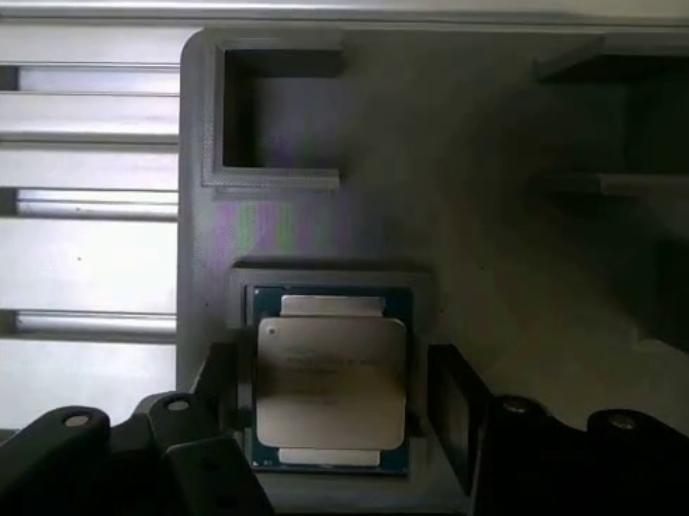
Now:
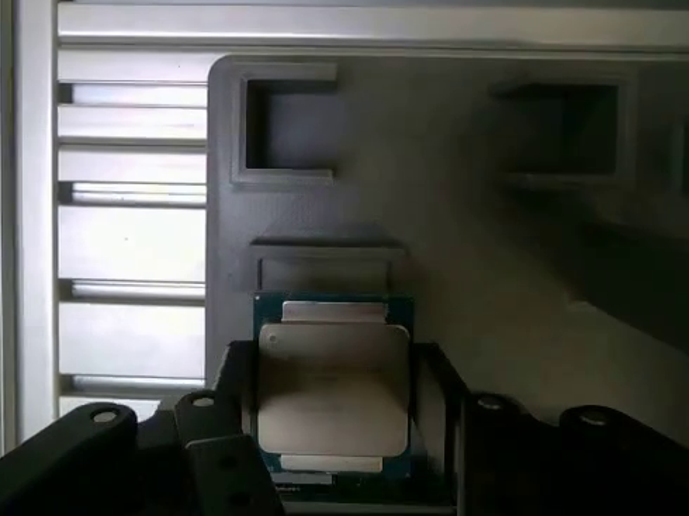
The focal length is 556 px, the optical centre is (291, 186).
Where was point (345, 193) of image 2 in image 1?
[353, 202]
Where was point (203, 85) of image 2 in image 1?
[176, 67]
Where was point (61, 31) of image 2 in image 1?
[1, 2]
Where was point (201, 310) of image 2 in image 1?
[172, 347]
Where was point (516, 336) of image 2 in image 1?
[570, 383]
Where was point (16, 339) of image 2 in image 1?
out of view
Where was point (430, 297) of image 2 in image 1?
[462, 333]
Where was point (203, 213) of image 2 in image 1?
[174, 226]
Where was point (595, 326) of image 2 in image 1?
[670, 371]
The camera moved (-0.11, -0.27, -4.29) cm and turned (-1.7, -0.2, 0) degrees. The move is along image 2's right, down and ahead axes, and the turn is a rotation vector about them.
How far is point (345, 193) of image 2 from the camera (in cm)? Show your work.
Match in image 1: (353, 202)
Lens distortion: small
Corrected for the turn = (353, 202) rotated by (1.7, 0.2, 0) degrees = (355, 186)
Shift in x = 355 - 345 = 10 px
Pixels from centre = 355 - 291 = 64 px
Depth = (focal length · move right - pixels from centre · move ahead) / shift = (556 · (-0.11) - 64 · (-4.29)) / 10 = (-61.16 - (-274.56)) / 10 = 213.4 / 10 = 21.3 cm
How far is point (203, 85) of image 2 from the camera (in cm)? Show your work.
Match in image 1: (176, 67)
Lens distortion: small
Corrected for the turn = (176, 67) rotated by (1.7, 0.2, 0) degrees = (177, 50)
Shift in y = 50 - 85 = -35 px
Pixels from centre = 50 - 186 = -136 px
Depth = (focal length · move down - pixels from centre · move ahead) / shift = (556 · (-0.27) - (-136) · (-4.29)) / (-35) = (-150.12 - 583.44) / (-35) = -733.56 / (-35) = 21.0 cm
